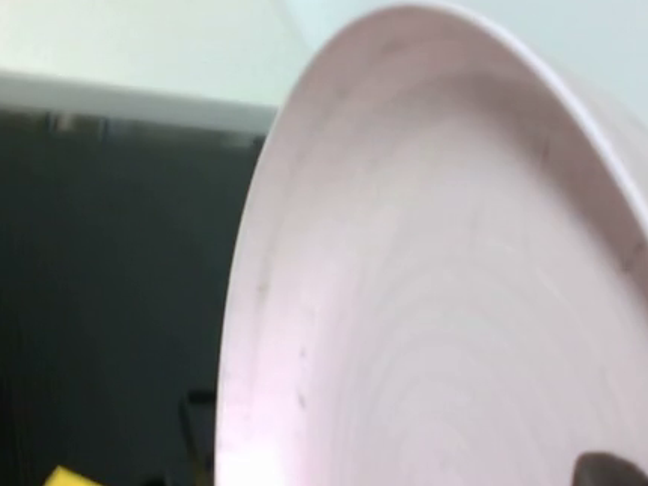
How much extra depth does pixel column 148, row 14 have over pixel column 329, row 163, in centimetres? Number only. 61.7
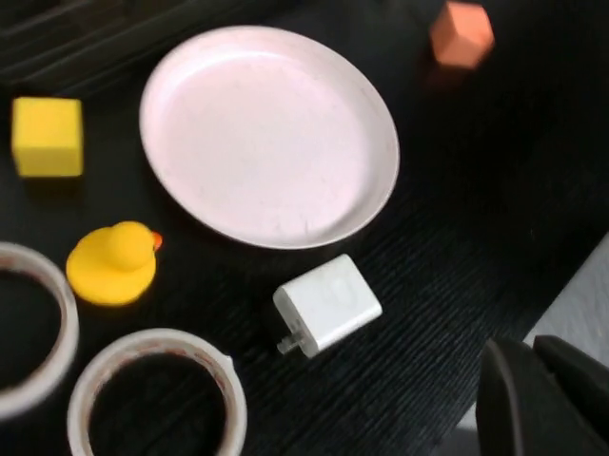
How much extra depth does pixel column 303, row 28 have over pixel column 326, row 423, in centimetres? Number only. 14.5
